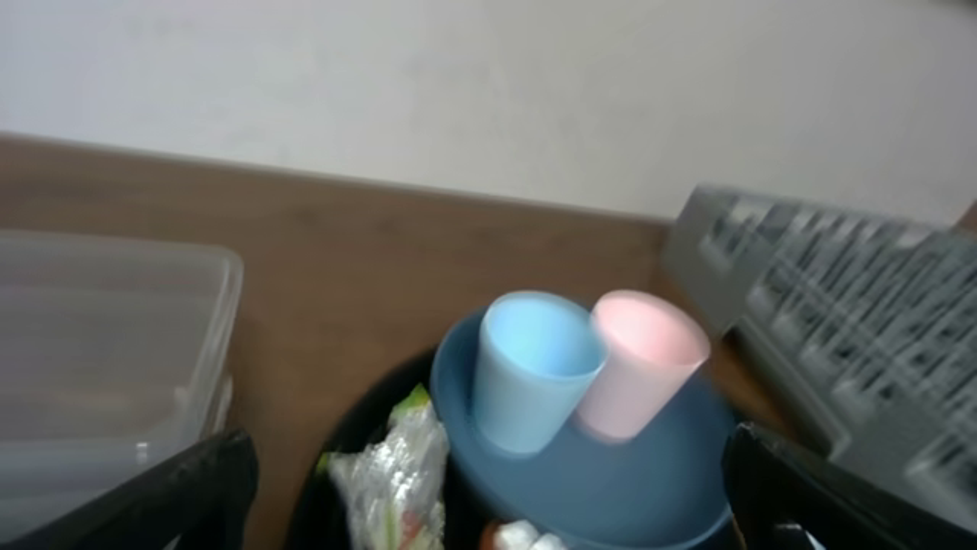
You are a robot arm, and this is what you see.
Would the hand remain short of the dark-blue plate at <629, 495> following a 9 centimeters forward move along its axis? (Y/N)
Y

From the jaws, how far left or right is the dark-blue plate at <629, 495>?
right: 89 millimeters

